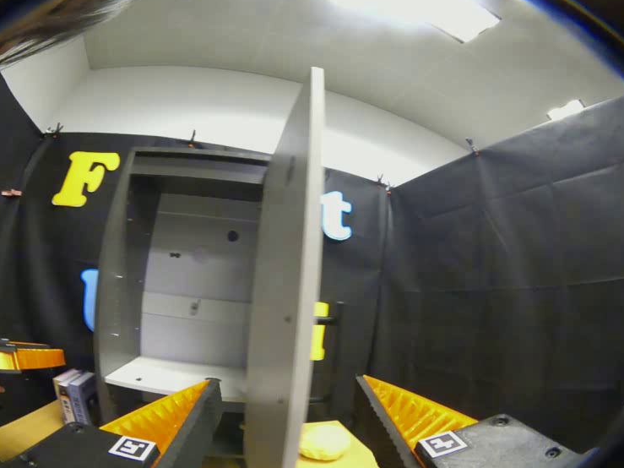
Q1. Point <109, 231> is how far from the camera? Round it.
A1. 48cm.

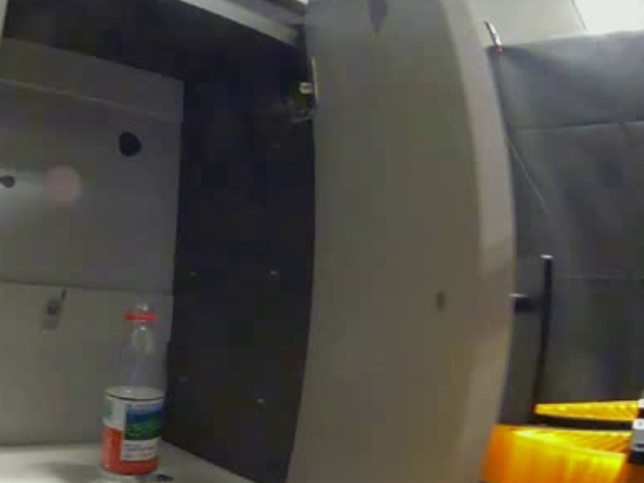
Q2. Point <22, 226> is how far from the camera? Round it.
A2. 57cm.

